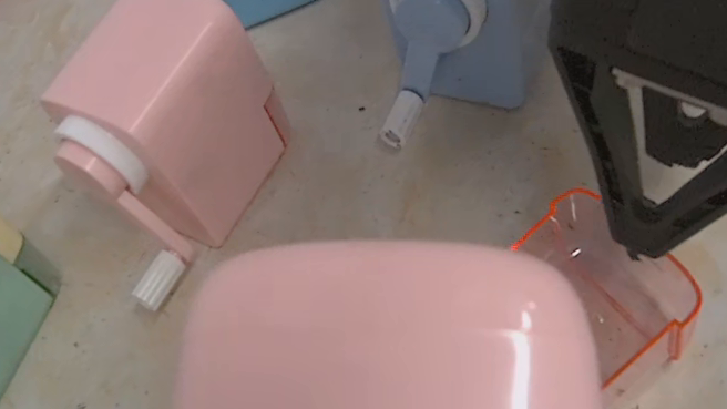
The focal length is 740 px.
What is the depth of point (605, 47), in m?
0.156
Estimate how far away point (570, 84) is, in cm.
18.0
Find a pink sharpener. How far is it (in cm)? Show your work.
Position in the image: (163, 108)
Edges: (78, 49), (243, 213)
Span in the image = √((243 − 78)² + (213 − 49)²) = 233 px
Real span ≈ 8.3 cm
Distance from the camera = focal length × real span / span in the image = 740 × 8.3 / 233 = 26.4 cm
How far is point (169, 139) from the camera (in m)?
0.254
